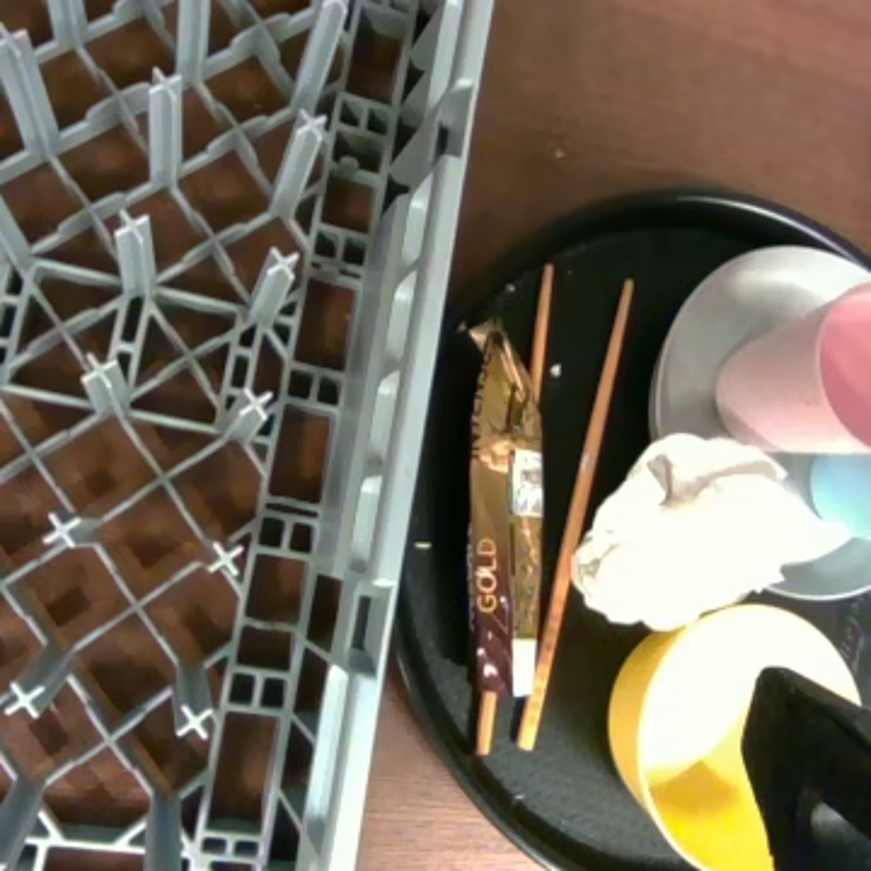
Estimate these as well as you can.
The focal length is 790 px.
Query: Suppose the white tissue is slid to the left in the camera's view while the gripper stays still. Relative to the gripper, is the white tissue moving toward it or away from it?
Result: toward it
Query: Sweeping your gaze down the frame from its upper edge, which would you notice first, the white tissue or the pink cup?
Result: the pink cup
Query: If this photo were cropped to just its right half, would most of the pink cup survive the crop?
Result: yes
Query: To move the white tissue farther from the middle of the picture, which way would it have to go, right or left?
Result: right
